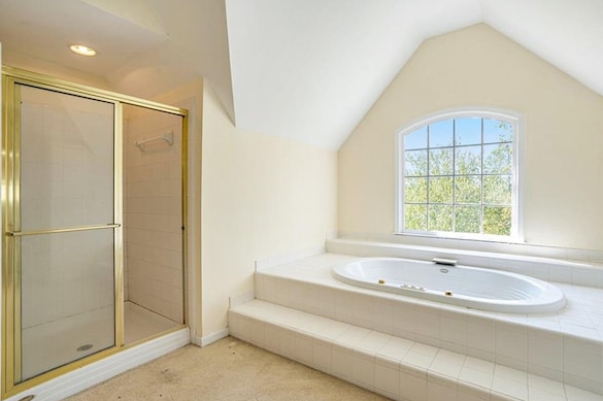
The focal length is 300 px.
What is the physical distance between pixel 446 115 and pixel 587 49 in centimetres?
128

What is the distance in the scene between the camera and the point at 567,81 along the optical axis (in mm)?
2563

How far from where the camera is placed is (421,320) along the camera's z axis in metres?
1.94

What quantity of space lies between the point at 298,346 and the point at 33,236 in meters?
1.89

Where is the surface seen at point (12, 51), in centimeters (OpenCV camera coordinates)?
(-221, -115, 241)

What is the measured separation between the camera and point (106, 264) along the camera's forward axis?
227cm

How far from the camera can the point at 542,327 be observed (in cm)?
159

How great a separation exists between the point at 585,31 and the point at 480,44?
1251mm

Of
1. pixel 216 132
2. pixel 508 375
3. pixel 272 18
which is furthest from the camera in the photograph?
pixel 216 132

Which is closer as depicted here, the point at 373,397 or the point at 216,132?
the point at 373,397

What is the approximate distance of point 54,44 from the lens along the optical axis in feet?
7.66

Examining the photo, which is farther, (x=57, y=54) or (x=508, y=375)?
(x=57, y=54)

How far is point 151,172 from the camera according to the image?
2859 millimetres

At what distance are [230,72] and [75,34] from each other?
1.11 m

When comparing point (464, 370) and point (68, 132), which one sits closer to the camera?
point (464, 370)

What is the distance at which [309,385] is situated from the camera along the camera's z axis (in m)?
1.85

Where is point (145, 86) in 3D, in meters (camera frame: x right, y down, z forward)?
(-1.38, -1.02, 2.75)

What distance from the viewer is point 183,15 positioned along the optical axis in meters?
2.04

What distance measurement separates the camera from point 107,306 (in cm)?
227

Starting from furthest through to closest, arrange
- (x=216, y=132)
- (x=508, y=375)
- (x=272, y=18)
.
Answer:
(x=216, y=132), (x=272, y=18), (x=508, y=375)

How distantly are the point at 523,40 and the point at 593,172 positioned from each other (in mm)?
1300

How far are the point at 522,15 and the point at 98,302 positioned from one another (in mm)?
3904

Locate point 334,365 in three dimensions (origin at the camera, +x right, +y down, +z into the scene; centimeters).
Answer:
(22, 107, 193)
